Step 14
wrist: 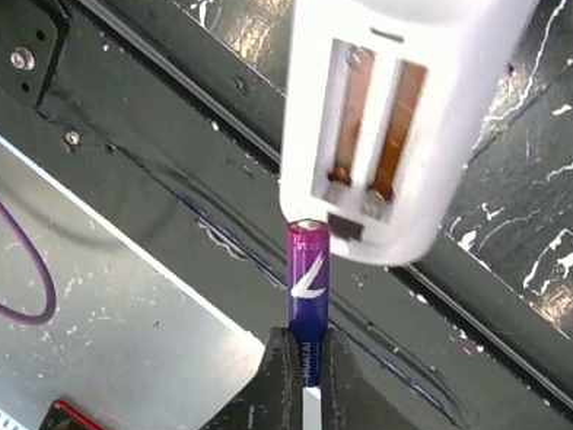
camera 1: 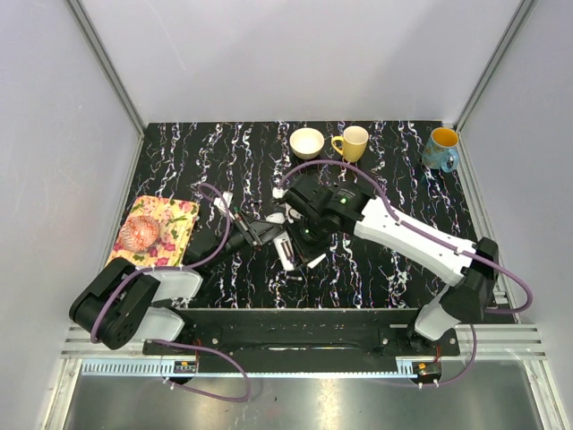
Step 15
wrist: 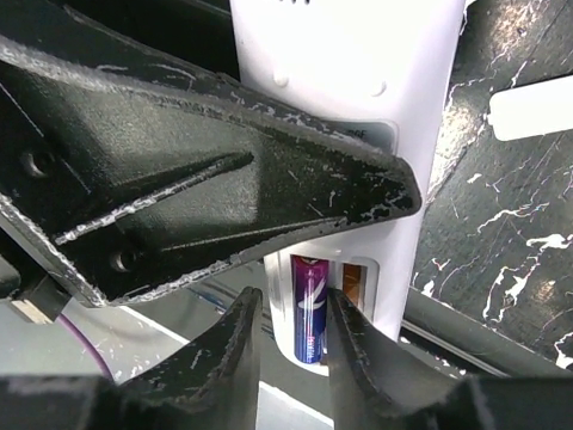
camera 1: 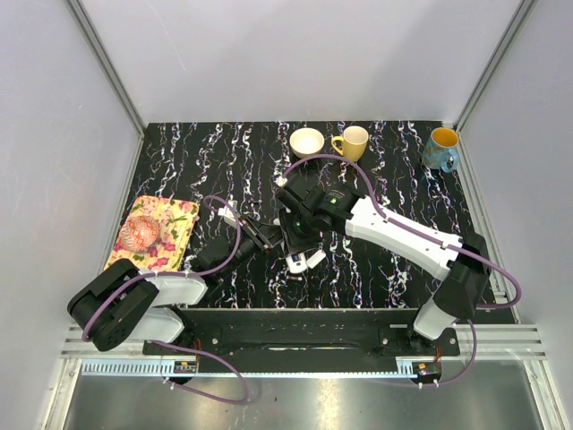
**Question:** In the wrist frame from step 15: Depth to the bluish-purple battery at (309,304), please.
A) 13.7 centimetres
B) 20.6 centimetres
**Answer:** A) 13.7 centimetres

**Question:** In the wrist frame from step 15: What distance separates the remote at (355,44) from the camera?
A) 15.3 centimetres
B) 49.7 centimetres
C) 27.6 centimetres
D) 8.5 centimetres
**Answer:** D) 8.5 centimetres

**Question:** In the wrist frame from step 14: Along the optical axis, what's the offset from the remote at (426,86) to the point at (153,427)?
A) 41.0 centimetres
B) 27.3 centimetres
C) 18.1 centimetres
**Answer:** A) 41.0 centimetres

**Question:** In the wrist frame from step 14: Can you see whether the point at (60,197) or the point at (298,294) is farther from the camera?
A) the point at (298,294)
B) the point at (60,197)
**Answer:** B) the point at (60,197)

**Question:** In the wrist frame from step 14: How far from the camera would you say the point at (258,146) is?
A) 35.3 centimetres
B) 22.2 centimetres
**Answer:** A) 35.3 centimetres

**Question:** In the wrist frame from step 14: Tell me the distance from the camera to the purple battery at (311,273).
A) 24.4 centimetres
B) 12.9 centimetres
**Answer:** B) 12.9 centimetres

